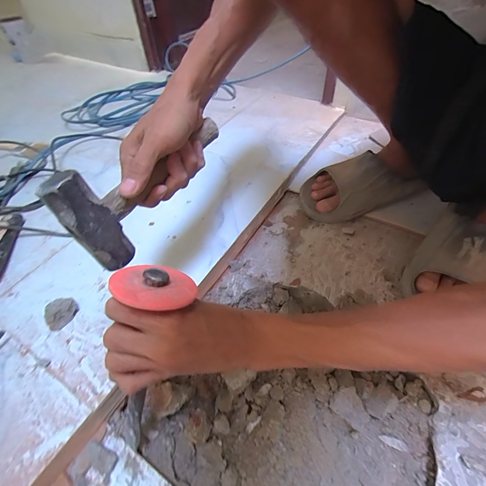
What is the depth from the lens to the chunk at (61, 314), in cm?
39.5
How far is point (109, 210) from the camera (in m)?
0.297
